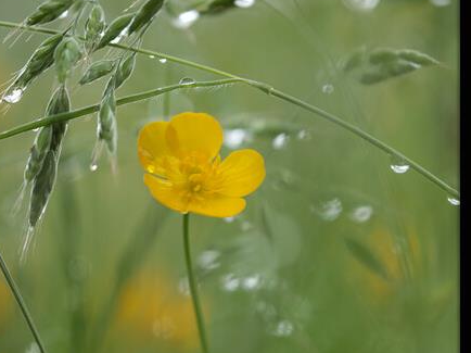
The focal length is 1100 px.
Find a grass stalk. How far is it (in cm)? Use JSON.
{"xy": [220, 74], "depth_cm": 18.5}
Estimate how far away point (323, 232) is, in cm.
24.2
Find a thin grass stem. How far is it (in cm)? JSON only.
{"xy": [21, 303], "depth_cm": 17.9}
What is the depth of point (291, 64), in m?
0.268
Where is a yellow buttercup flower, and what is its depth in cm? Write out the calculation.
Pixel: (196, 166)
Endpoints: (139, 137), (250, 193)
Apparent size = sqrt((250 - 139)**2 + (193 - 137)**2) = 124 px
Physical size ~ 2.1 cm
Distance from the camera = focal length * physical size / apparent size = 1100 * 2.1 / 124 = 18.6 cm
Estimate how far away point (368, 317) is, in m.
0.238
